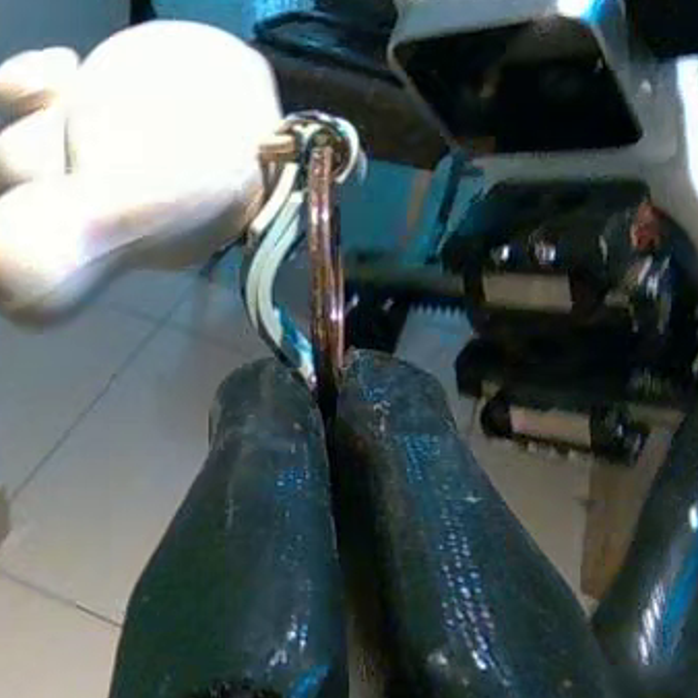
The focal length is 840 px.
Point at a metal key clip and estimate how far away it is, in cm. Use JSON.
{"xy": [316, 153], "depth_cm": 10.6}
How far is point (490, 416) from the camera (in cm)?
18.8
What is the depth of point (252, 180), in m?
0.108
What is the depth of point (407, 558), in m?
0.064
